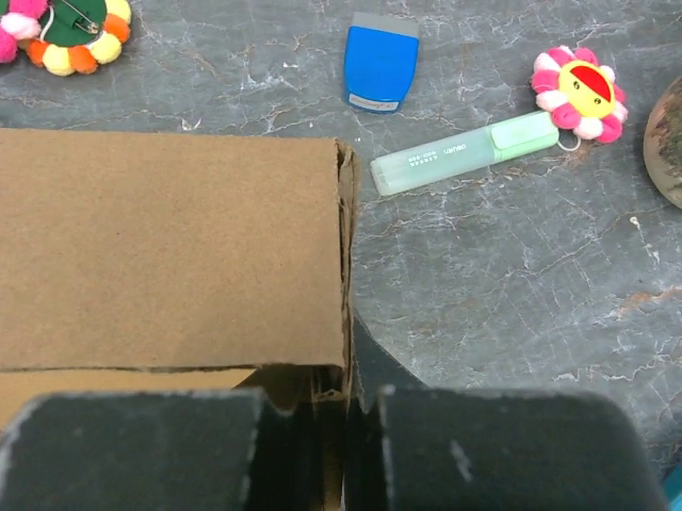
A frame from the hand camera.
- So in this frame, is the blue eraser at 380,66 off to the left or the right of the gripper?
- right
- Tell me if the green highlighter at 464,154 is on the left or right side of the fingertips as seen in the image.
- right
- To reach the blue eraser at 380,66, which vertical direction in the picture must the green highlighter at 464,154 travel?
- up
